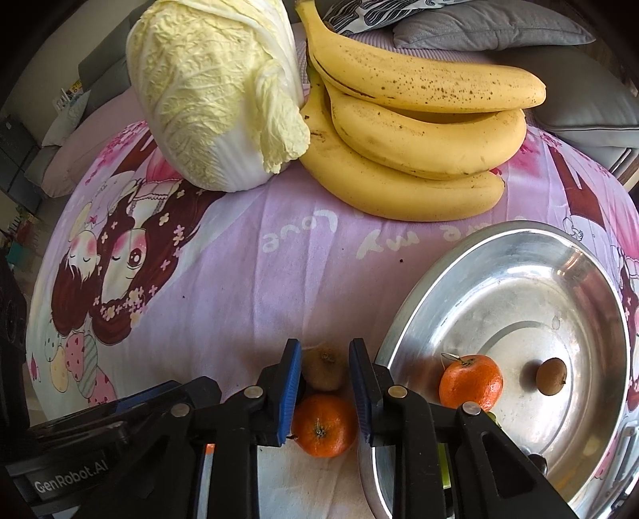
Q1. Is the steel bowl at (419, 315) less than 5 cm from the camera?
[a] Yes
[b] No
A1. b

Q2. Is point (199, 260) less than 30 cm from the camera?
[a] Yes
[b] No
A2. a

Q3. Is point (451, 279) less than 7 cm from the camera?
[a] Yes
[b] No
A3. b

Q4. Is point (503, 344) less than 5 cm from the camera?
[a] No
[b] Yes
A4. a

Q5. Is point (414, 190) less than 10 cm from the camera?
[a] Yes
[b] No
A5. b

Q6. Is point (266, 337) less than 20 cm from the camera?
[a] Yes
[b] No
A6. a

